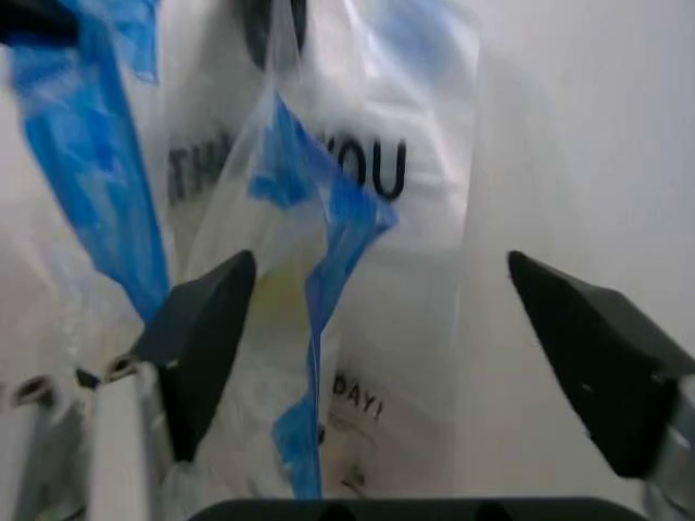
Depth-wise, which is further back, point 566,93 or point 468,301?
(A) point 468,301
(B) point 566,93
(A)
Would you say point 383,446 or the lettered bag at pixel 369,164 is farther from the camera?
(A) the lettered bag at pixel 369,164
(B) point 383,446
(B)
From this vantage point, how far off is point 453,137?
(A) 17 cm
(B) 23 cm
(B)
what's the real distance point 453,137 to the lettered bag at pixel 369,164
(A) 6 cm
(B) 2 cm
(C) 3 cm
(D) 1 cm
(A)
